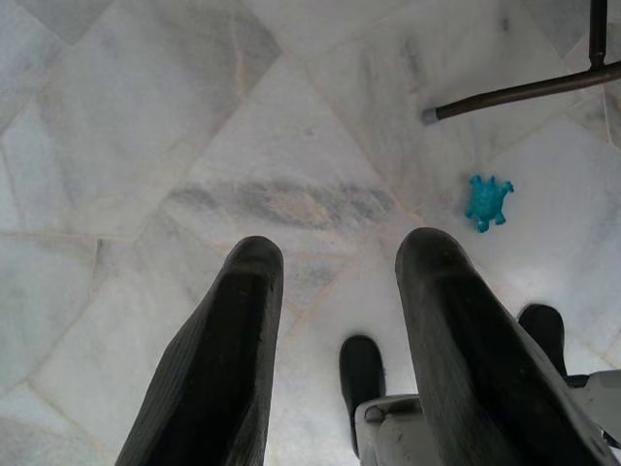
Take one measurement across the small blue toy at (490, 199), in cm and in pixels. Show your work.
Real size: about 8.6 cm
Endpoints: (486, 230), (493, 177)
Apparent size = sqrt((493 - 486)^2 + (230 - 177)^2) = 53 px
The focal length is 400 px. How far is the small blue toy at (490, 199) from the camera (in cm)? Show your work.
Depth = focal length * real size / apparent size = 400 * 8.6 / 53 = 64.9 cm
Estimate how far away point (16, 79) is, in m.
0.726
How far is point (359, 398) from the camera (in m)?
0.609
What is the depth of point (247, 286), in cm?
7.3
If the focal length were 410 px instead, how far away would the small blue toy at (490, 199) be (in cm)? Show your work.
Depth = focal length * real size / apparent size = 410 * 8.6 / 53 = 66.5 cm
